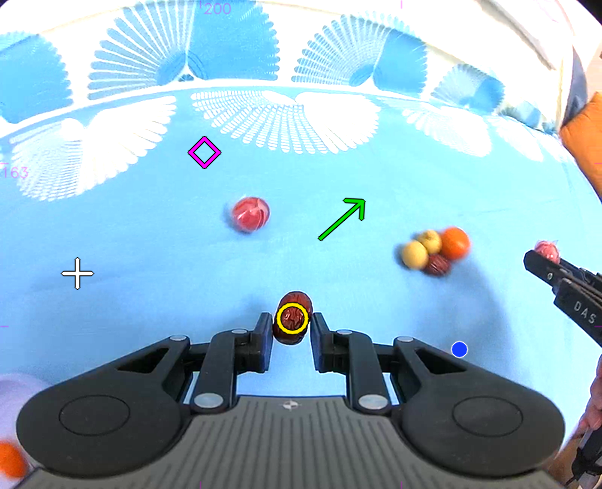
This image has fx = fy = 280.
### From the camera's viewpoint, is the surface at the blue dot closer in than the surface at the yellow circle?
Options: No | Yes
No

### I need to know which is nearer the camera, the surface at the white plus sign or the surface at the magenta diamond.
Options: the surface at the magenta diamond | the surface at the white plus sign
the surface at the white plus sign

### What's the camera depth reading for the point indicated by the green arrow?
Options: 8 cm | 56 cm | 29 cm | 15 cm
29 cm

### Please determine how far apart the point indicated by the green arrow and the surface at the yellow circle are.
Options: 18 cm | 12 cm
18 cm

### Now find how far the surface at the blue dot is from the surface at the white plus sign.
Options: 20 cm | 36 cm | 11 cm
36 cm

